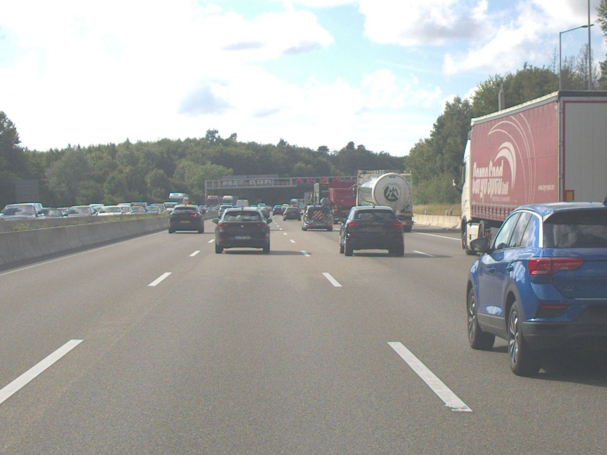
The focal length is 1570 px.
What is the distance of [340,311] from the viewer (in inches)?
884

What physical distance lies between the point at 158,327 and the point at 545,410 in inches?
322

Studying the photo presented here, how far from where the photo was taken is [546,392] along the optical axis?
12.5 meters

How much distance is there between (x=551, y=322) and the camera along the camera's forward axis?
12839mm

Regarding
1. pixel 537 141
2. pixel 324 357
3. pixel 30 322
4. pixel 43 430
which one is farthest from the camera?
pixel 537 141

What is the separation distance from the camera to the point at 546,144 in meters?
36.9

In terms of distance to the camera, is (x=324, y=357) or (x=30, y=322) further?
(x=30, y=322)

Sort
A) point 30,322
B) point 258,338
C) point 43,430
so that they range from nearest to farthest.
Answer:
point 43,430 < point 258,338 < point 30,322

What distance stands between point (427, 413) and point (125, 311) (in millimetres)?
11141

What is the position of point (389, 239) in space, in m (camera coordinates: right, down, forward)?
(2.48, 0.36, 45.48)

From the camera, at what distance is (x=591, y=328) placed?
1212cm

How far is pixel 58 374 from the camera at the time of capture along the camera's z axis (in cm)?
1410

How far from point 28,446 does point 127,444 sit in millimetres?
627

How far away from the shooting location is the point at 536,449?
9.87 meters

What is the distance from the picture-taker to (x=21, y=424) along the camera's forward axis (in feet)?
35.7

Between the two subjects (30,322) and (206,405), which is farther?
(30,322)

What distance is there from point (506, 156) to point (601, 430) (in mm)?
32547

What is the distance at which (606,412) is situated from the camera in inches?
464

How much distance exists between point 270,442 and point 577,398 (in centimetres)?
335

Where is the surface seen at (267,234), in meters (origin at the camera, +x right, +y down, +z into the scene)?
(-1.09, 0.22, 47.79)

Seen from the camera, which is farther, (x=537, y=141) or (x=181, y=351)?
(x=537, y=141)

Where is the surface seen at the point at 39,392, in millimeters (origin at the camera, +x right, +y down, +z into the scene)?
(-2127, 1322, 12639)

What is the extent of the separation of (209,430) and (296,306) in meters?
13.1
